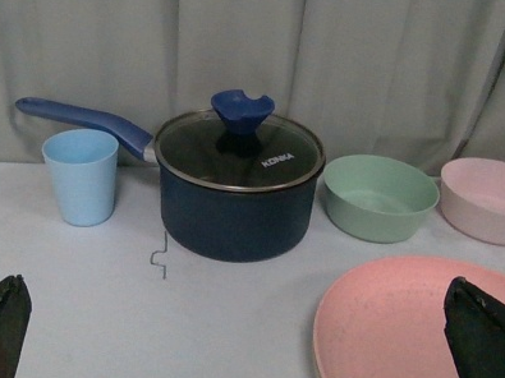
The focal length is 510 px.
How far to go forward till I'm level with the light blue cup at pixel (x=82, y=203)? -> Still 0.357 m.
Relative to my gripper, is the light blue cup at pixel (x=82, y=203) on the left or the right? -> The light blue cup at pixel (x=82, y=203)? left.
